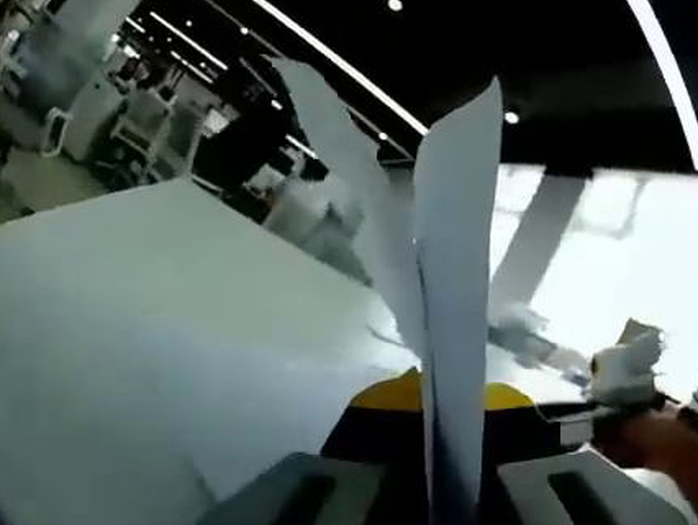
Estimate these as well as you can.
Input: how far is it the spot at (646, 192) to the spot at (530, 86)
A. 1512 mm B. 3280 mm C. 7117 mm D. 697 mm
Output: A.
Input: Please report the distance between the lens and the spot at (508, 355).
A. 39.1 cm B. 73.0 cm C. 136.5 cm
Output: C.
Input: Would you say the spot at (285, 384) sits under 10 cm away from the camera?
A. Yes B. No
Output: B.
